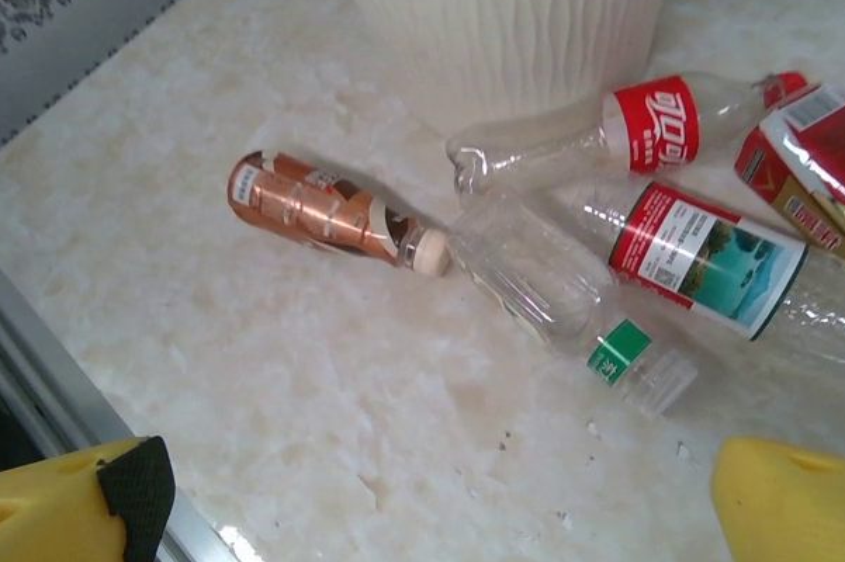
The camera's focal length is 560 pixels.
Prompt: What lateral correction lines the TCP up with the green label at (624, 344)?
A: right 10.2 cm
B: left 10.2 cm
Response: A

Prompt: Along the gripper's forward direction, how far do the fingertips have left to the green label at (624, 344)?
A: 74.9 cm
B: 18.2 cm
C: 36.9 cm
Response: B

